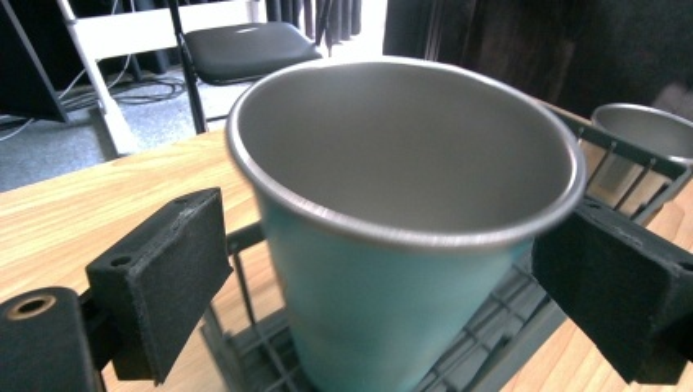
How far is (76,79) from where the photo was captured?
61.71 inches

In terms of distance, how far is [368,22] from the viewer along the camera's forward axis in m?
2.321

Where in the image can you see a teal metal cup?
(384,270)

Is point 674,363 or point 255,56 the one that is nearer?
point 674,363

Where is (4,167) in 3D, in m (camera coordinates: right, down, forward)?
(-1.275, -0.108, 1.312)

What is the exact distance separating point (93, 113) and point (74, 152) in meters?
0.322

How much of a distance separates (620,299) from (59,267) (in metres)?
0.308

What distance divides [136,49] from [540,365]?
178.9cm

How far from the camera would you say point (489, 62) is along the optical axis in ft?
4.491

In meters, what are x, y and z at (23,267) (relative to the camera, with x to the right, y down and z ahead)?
(-0.222, 0.049, 0.242)

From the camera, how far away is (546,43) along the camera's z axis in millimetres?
1175

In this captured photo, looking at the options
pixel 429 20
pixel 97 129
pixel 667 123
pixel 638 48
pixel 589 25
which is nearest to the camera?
pixel 667 123

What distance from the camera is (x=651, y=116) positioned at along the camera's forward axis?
27.9 cm

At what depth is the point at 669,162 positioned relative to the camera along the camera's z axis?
0.188 metres

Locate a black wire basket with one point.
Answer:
(489, 351)

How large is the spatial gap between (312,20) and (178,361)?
2209mm

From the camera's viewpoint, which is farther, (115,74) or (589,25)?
(115,74)

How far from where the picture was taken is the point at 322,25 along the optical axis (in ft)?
3.614

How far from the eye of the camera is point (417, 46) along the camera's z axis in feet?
4.441
